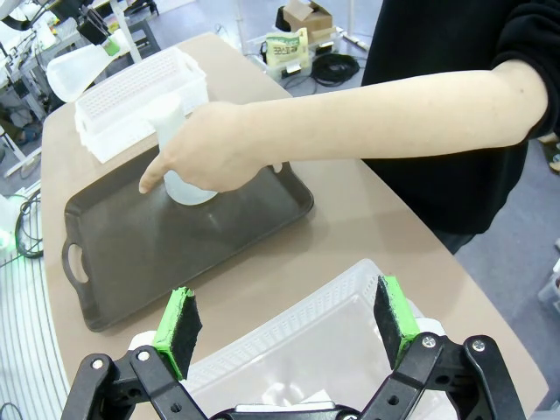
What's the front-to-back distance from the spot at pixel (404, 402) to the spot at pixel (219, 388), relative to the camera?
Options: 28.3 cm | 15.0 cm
28.3 cm
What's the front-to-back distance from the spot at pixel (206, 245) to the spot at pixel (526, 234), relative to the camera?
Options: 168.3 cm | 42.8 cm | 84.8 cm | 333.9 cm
84.8 cm
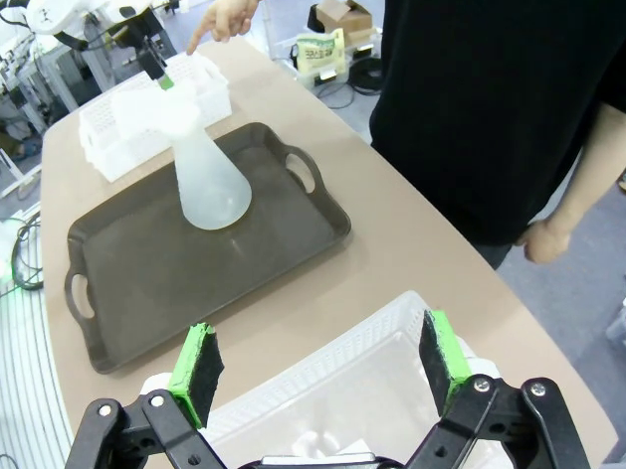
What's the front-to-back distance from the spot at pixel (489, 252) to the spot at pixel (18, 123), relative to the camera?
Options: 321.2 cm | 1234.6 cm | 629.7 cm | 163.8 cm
163.8 cm
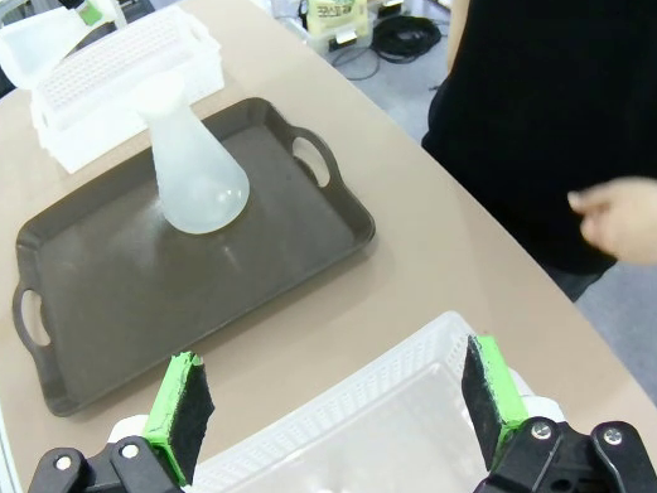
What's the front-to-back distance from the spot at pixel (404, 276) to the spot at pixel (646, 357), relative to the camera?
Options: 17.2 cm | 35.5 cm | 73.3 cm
73.3 cm
